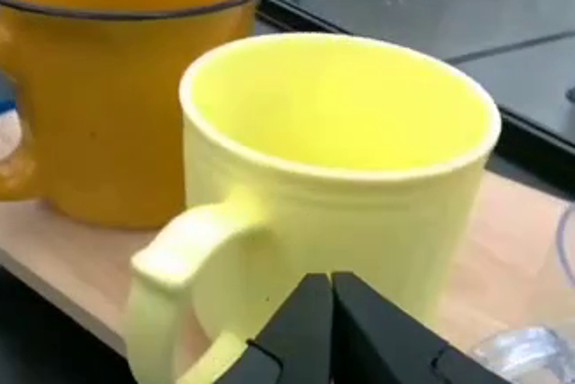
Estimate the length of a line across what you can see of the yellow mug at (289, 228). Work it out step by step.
Physical size ≈ 7.4 cm
Endpoints: (187, 200), (446, 271)
Size in pixels = √((446 − 187)² + (271 − 200)²) = 269 px
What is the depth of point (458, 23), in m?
3.172
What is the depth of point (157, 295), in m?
0.118
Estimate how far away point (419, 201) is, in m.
0.132
